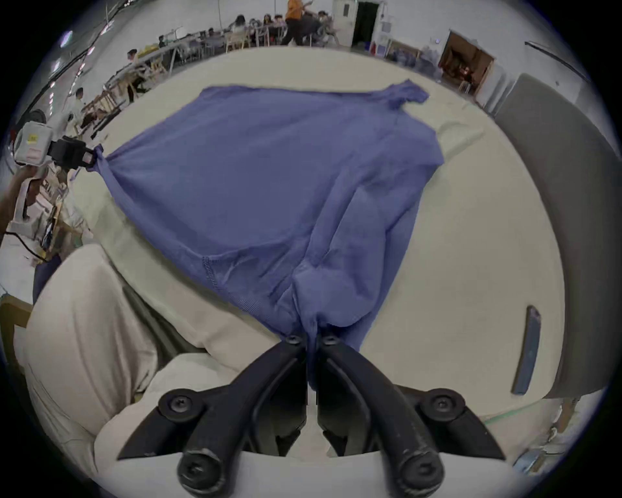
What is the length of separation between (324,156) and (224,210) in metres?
0.100

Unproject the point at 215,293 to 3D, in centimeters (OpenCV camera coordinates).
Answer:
(-6.7, 3.1, 11.7)

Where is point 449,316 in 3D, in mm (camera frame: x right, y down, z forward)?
(153, 74, 158)

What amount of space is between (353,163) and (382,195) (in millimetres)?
40

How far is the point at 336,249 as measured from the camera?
0.122 metres

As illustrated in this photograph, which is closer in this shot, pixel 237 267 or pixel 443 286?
pixel 237 267

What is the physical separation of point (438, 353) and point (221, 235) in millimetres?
237

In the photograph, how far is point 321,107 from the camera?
0.172m

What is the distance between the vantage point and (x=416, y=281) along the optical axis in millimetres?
170

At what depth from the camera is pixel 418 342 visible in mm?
148

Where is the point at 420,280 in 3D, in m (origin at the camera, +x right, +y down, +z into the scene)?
(0.116, 0.033, 0.170)

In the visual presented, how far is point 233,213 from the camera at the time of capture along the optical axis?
0.446 ft

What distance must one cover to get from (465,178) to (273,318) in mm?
372

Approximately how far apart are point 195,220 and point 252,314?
0.290 feet

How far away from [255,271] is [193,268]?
0.162ft

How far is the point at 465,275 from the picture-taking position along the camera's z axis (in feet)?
0.574

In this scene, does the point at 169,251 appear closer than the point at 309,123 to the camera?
Yes

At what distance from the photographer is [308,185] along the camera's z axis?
14.5cm

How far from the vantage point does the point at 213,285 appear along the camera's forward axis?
0.114 m

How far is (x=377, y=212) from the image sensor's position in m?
0.129
